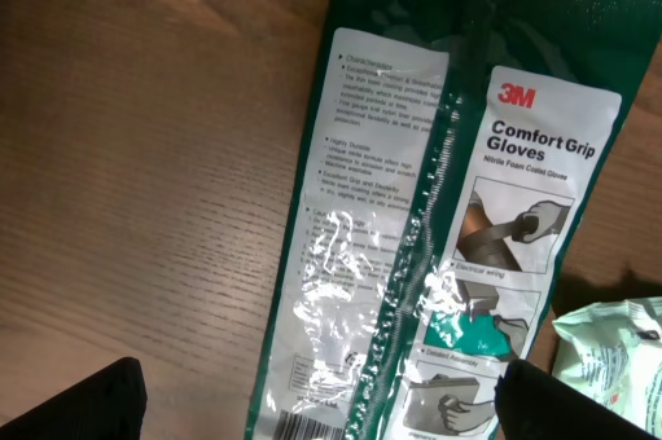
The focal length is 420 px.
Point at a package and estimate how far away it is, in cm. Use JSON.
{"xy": [474, 91], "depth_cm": 17.7}
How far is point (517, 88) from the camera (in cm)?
17.7
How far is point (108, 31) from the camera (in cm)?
19.0
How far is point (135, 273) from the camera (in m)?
0.22
